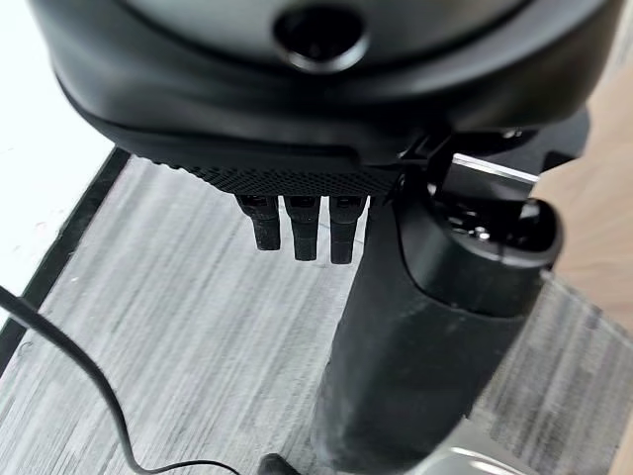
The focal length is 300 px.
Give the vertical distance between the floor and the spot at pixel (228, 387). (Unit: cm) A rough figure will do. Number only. 0
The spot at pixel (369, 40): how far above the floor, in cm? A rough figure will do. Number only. 56
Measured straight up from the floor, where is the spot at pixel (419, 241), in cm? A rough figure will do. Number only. 53
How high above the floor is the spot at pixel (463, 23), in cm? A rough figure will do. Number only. 56
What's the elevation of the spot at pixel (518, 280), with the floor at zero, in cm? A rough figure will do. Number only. 54
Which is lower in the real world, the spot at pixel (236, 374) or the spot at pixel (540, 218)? spot at pixel (236, 374)
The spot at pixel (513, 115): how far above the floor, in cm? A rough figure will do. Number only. 55
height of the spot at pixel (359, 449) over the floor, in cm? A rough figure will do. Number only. 48
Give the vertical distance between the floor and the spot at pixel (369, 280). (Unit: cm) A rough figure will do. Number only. 51
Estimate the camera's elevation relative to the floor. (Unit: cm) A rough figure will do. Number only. 60
